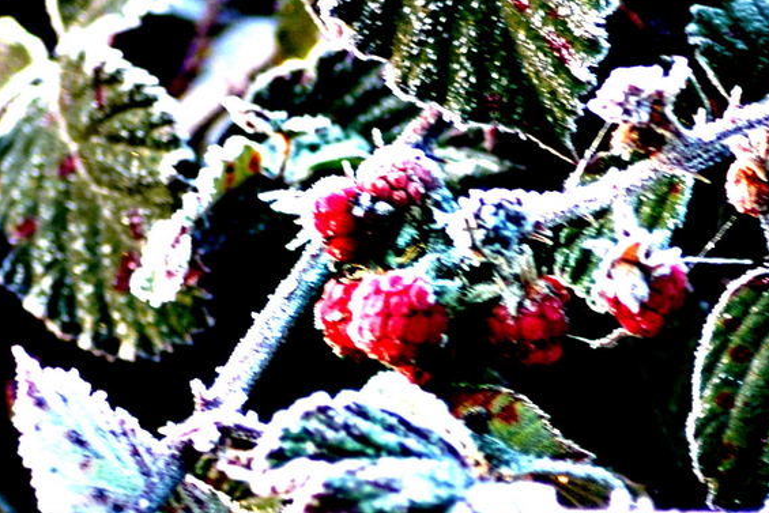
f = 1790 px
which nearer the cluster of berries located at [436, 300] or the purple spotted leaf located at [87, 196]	The cluster of berries
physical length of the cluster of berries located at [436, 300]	48 millimetres
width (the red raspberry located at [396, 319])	12 millimetres
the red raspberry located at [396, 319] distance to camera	228 millimetres
